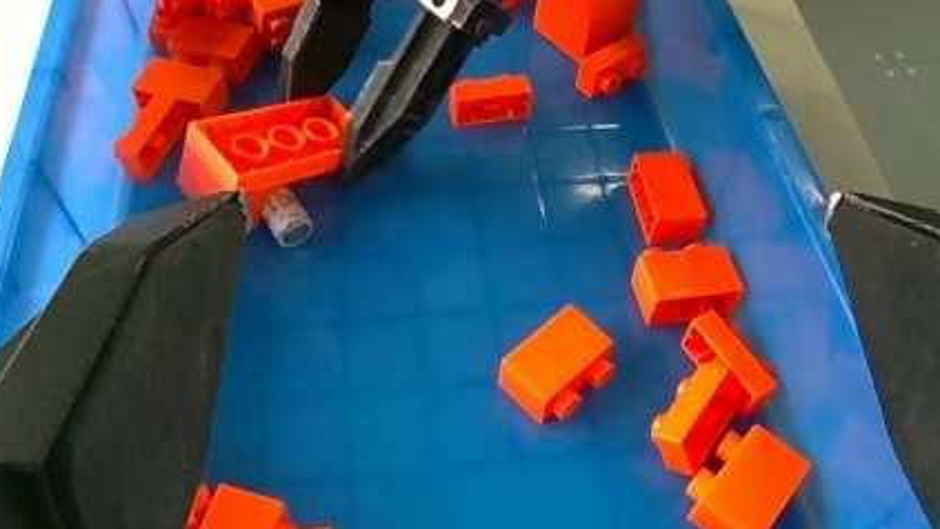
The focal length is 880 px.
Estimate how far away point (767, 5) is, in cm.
40.1
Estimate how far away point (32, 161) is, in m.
0.24
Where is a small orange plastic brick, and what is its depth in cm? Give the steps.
Location: (563, 358)
Edge pixels: (518, 404), (599, 328)
Span in pixels = √((599 − 518)² + (404 − 328)²) = 111 px
Physical span ≈ 3.3 cm
Depth = focal length × physical span ÷ span in pixels = 880 × 3.3 ÷ 111 = 26.2 cm
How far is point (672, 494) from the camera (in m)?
0.24
